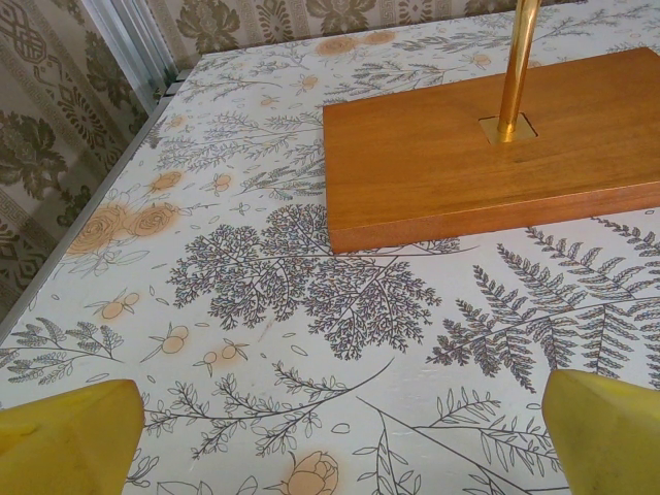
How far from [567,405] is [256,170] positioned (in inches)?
9.12

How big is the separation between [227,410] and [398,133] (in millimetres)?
176

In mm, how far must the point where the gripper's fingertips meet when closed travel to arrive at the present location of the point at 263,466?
79

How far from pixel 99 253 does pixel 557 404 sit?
9.98 inches

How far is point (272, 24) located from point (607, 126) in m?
0.336

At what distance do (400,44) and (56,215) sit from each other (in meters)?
0.337

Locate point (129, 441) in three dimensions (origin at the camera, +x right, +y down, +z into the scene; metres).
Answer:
(-0.046, 0.044, 0.090)

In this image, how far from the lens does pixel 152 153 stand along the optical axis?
315 mm

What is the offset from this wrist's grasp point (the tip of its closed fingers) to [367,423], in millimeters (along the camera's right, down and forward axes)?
(11, 33, 60)

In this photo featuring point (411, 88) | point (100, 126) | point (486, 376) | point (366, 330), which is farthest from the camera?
point (100, 126)

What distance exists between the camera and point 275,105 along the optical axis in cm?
32.7

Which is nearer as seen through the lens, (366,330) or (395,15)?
(366,330)

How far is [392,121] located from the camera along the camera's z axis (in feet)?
0.820

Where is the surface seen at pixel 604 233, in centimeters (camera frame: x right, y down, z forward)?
(12.9, -0.7, 19.0)

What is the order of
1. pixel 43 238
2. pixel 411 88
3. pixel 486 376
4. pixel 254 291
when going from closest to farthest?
pixel 486 376
pixel 254 291
pixel 411 88
pixel 43 238

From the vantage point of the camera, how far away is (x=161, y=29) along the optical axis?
43.0 centimetres

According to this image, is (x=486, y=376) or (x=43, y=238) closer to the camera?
(x=486, y=376)

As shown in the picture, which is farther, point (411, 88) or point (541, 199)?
point (411, 88)

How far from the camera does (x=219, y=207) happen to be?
0.836 ft

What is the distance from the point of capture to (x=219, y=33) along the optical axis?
0.429 metres

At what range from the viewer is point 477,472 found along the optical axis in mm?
136

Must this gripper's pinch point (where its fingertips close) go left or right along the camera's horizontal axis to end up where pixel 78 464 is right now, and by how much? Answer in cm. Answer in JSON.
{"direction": "left", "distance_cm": 4.9}

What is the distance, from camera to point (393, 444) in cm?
14.7

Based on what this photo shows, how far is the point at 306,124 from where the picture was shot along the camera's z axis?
0.987 feet

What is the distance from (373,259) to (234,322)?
0.248ft

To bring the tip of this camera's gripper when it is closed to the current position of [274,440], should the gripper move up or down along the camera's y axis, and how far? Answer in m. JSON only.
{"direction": "down", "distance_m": 0.041}

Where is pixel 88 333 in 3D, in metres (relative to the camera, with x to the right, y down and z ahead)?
(-0.128, 0.045, 0.207)
